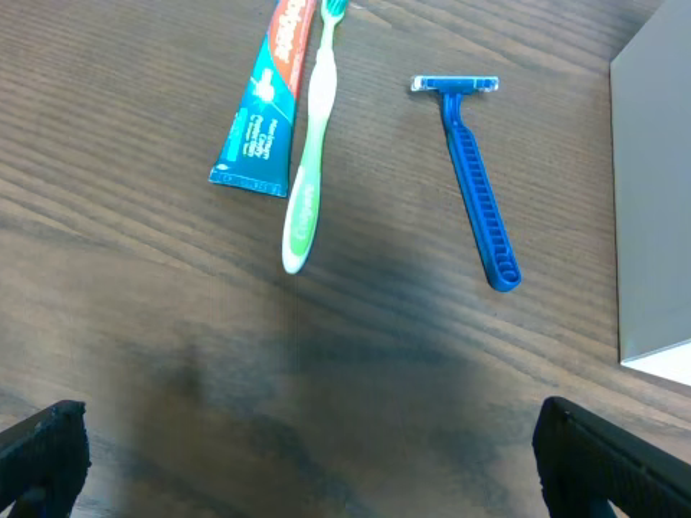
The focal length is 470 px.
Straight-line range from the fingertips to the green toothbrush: 11.7 cm.
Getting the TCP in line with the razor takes 8.0 cm to the right and 4.6 cm up.
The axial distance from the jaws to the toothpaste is 13.3 cm.
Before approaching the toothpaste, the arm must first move 2.1 cm to the left and 1.9 cm up.
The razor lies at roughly 24.3 cm from the camera.
